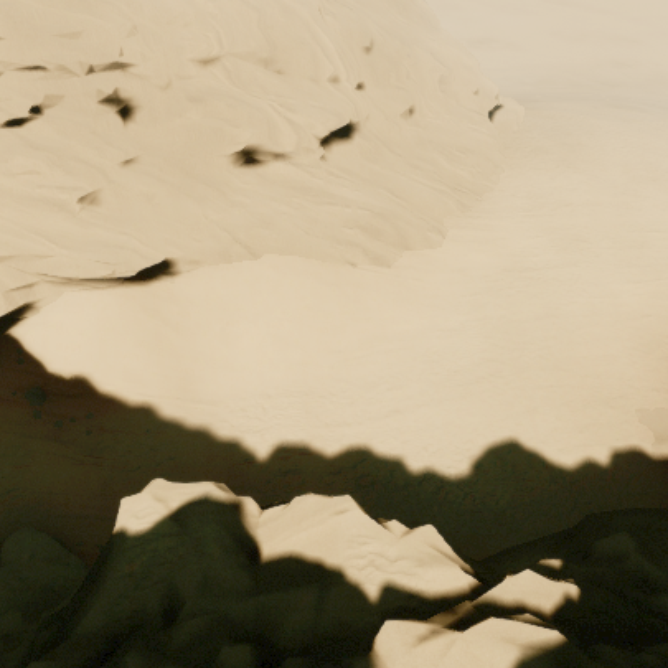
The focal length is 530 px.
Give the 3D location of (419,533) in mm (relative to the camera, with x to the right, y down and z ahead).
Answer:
(1375, 3169, 8014)

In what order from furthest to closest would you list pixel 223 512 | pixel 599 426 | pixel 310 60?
pixel 310 60
pixel 599 426
pixel 223 512

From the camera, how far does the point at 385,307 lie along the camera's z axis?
26586 millimetres

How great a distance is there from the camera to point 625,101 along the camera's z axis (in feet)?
186

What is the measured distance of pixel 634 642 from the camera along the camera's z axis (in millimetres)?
7456

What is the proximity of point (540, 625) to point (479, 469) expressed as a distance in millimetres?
15854

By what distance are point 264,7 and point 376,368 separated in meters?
16.6

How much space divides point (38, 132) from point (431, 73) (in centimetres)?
2184

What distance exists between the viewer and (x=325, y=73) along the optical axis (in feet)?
89.4

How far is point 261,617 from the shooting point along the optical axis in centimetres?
747

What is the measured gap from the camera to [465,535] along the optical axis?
757 inches

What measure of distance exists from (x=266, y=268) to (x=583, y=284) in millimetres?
16732

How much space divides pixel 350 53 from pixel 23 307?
20.2 metres

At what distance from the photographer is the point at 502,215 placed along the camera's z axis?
103 ft

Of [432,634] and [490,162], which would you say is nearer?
[432,634]

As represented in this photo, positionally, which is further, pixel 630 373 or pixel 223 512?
pixel 630 373

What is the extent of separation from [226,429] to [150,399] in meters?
3.31

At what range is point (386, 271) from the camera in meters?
27.5

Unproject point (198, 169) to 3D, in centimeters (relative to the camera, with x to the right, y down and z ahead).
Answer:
(-586, -725, 2517)

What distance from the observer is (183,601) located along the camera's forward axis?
7.89m

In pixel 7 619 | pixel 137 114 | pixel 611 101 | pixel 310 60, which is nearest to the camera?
pixel 7 619

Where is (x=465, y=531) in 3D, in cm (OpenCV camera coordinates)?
(513, 766, 1935)

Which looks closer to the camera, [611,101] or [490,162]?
[490,162]
